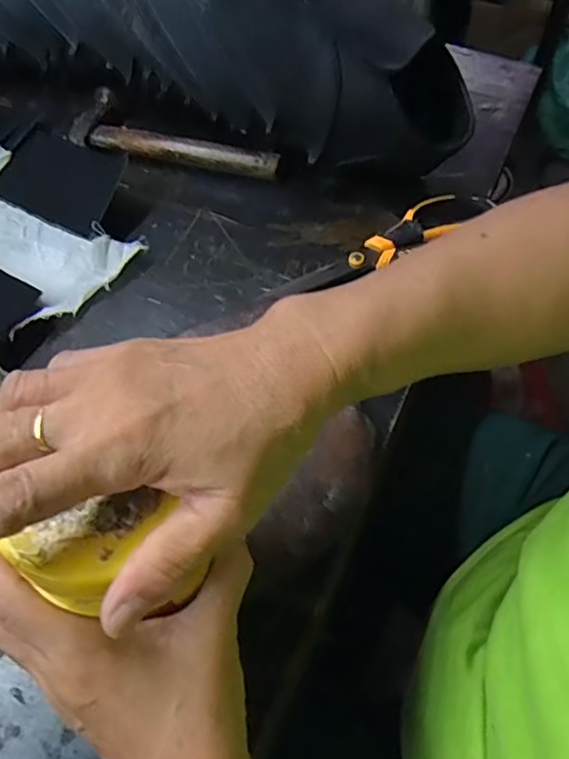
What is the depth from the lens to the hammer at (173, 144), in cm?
52.2
